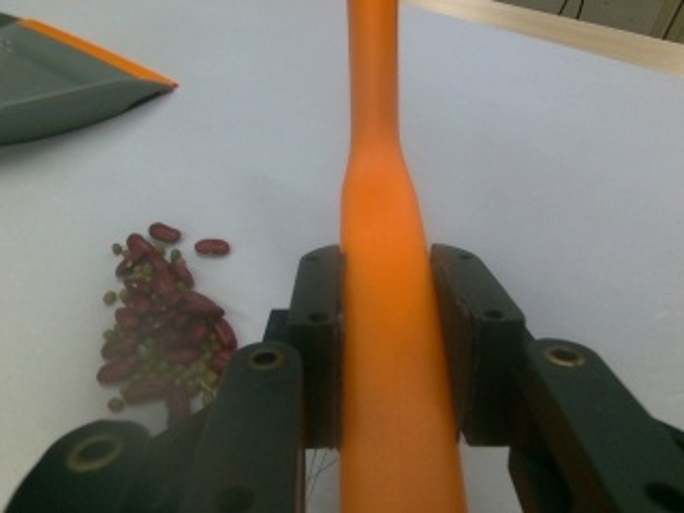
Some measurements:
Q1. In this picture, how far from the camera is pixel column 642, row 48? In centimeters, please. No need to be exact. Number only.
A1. 36

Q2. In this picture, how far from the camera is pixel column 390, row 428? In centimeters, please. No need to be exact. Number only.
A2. 7

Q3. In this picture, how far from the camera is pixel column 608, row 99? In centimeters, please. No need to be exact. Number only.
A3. 28

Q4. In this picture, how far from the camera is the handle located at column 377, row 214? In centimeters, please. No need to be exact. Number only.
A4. 9

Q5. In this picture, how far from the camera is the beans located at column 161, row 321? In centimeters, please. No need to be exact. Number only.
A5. 18

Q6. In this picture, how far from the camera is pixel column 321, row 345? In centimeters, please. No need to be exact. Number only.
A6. 8

